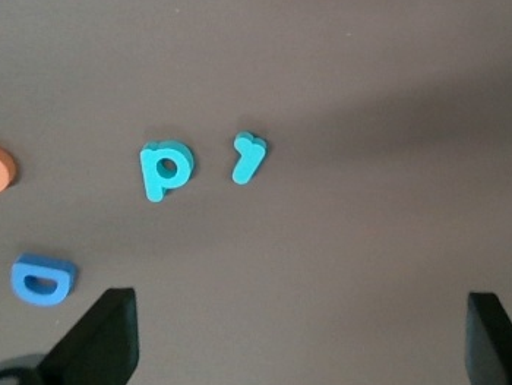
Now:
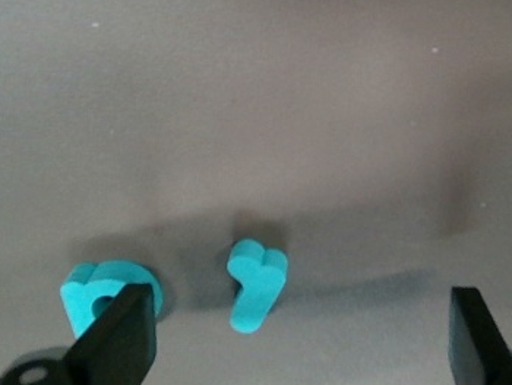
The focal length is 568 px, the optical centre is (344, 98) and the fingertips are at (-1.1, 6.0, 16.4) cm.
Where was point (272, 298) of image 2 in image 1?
[257, 163]
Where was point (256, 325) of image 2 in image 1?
[247, 179]
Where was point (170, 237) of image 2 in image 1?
[201, 126]
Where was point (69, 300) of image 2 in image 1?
[144, 159]
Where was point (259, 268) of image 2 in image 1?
[251, 145]
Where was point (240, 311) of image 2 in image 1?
[238, 170]
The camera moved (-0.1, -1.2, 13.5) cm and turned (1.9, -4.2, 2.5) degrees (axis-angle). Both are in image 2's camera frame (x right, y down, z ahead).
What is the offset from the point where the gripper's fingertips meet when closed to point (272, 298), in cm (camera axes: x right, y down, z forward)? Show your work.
Same point in image 1: (257, 163)
Lens distortion: small
With the camera's turn undone = (257, 163) rotated by (-1.9, 4.2, -2.5) degrees = (302, 184)
Parallax in y = 184 - 298 = -114 px
Pixels from centre = 184 - 98 = 86 px
Depth = (focal length · move down - pixels from centre · move ahead) / parallax = (568 · (-1.2) - 86 · 13.5) / (-114) = (-681.6 - 1161) / (-114) = -1842.6 / (-114) = 16.2 cm
Right of the camera = (x - centre x) · depth / focal length = (272 - 344) · 16.2 / 568 = -2.1 cm
Down from the camera = (y - centre y) · depth / focal length = (298 - 98) · 16.2 / 568 = 5.7 cm
Offset = (right, down, depth) - fingertips = (-2.1, 5.7, 16.2) - (-1.1, 6.0, 16.4) = (-1.0, -0.3, -0.2) cm
Would the fingertips close on that exact spot? yes
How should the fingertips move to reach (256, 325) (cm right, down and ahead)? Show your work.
Same point in image 1: (247, 179)
Lens distortion: small
With the camera's turn undone = (247, 179) rotated by (-1.9, 4.2, -2.5) degrees = (293, 201)
Parallax in y = 201 - 325 = -124 px
Pixels from centre = 201 - 98 = 103 px
Depth = (focal length · move down - pixels from centre · move ahead) / parallax = (568 · (-1.2) - 103 · 13.5) / (-124) = (-681.6 - 1390.5) / (-124) = -2072.1 / (-124) = 16.7 cm
Right of the camera = (x - centre x) · depth / focal length = (256 - 344) · 16.7 / 568 = -2.6 cm
Down from the camera = (y - centre y) · depth / focal length = (325 - 98) · 16.7 / 568 = 6.7 cm
Offset = (right, down, depth) - fingertips = (-2.6, 6.7, 16.7) - (-1.1, 6.0, 16.4) = (-1.5, 0.7, 0.3) cm
Would the fingertips close on that exact spot? yes
